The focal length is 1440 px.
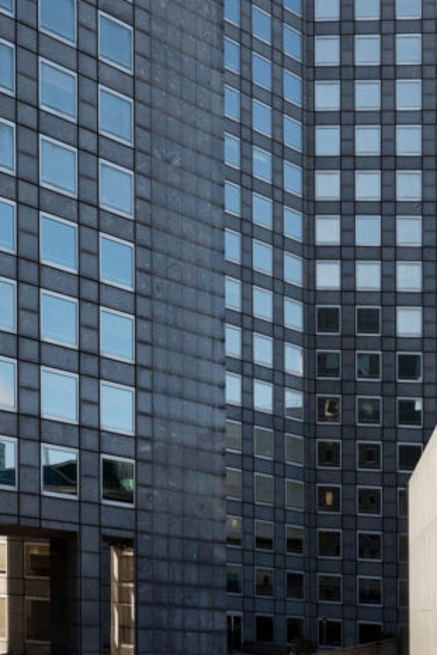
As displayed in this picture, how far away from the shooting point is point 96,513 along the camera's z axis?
54.2 meters

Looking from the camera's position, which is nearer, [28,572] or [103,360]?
[103,360]

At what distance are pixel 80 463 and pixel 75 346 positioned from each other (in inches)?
172

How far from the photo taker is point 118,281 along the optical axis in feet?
185

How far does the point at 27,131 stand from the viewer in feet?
174

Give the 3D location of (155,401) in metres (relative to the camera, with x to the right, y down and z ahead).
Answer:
(-2.54, 2.96, 57.78)

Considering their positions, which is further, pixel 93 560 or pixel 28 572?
pixel 28 572

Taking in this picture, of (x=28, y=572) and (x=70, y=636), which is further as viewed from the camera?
(x=28, y=572)

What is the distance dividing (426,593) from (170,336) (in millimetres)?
27822

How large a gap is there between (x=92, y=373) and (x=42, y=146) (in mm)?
8704

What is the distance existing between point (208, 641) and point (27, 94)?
76.4 feet

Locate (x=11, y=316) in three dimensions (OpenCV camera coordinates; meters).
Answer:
(-7.38, -0.38, 51.50)

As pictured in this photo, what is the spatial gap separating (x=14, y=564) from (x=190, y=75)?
24258 millimetres

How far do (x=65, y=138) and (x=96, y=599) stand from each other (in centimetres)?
1740

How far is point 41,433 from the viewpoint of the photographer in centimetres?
5210

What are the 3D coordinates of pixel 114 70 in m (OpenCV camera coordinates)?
(-4.16, -10.25, 57.56)

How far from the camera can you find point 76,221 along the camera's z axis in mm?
54784

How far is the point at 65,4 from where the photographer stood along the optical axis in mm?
55472

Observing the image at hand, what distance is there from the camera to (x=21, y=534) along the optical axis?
2130 inches

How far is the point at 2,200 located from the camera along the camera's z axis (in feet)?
169

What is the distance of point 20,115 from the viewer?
5288cm
